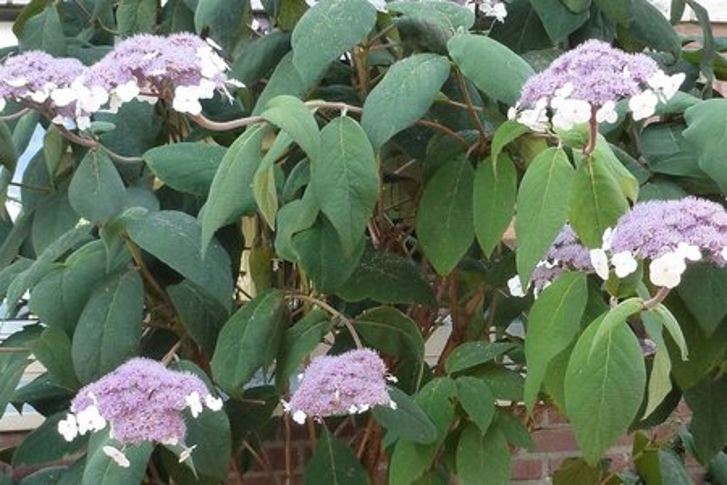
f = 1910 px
In this image, the depth of the leaf stem at column 331, row 312 is roughly 7.7 feet.
The depth at the surface at column 54, row 84 is 6.8 feet.
Measured point to point, the surface at column 480, row 193 and the leaf stem at column 331, row 312 are 1.0 feet apart.
Seen from the camera, the surface at column 186, row 83 lies at a depth of 6.5 feet.
Judging by eye, the surface at column 322, row 50 is 7.2 feet from the camera.
The actual distance between the surface at column 54, row 84 and the surface at column 322, row 50 is close to 1.0 feet.
The surface at column 480, row 193 sits 7.1 feet from the camera.
